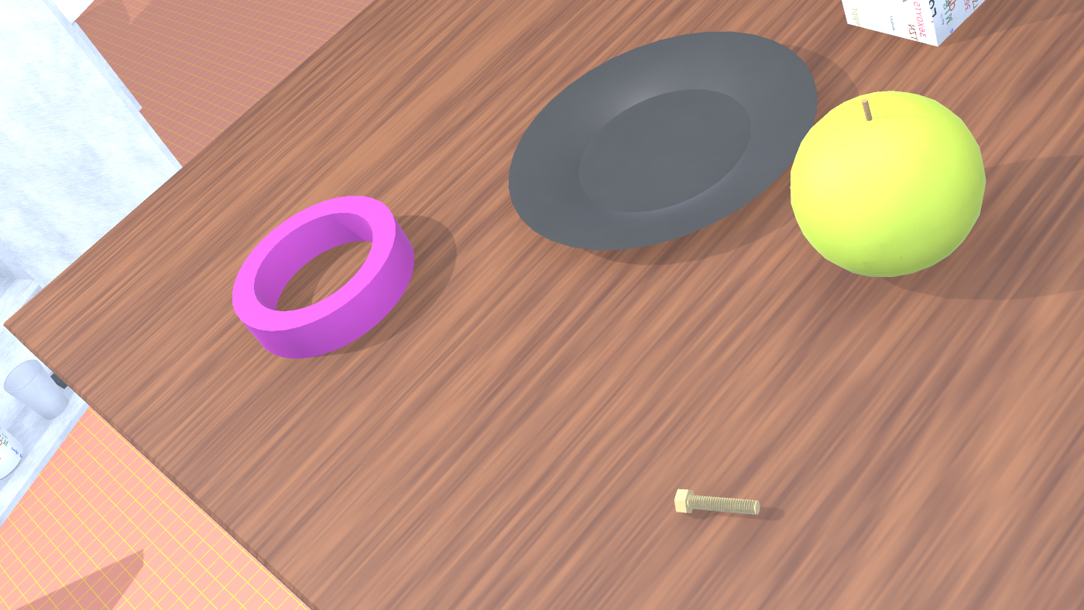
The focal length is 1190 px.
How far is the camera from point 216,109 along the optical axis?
110.19 inches

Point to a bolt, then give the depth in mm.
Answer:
(713,503), 481 mm

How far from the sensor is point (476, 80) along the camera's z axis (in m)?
0.782

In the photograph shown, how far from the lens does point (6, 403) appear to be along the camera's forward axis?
2217 millimetres

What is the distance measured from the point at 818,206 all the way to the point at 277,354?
0.319 metres

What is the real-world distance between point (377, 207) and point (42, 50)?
118.1 centimetres

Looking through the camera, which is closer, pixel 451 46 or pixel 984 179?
pixel 984 179

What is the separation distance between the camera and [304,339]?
0.643m

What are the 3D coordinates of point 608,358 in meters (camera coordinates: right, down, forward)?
(0.032, 0.025, 0.568)

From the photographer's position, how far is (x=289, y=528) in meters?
0.572

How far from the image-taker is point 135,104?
175.9 cm

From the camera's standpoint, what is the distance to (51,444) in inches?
84.05

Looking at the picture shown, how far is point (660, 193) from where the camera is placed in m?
0.628

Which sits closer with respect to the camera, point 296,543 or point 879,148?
point 879,148

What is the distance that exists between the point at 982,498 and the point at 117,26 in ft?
10.988

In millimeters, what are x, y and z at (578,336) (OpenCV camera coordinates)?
(18, 15, 585)

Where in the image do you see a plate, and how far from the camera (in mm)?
[662, 140], 658 mm

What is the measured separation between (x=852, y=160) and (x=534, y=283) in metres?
0.195

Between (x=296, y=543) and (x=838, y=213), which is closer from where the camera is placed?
(x=838, y=213)
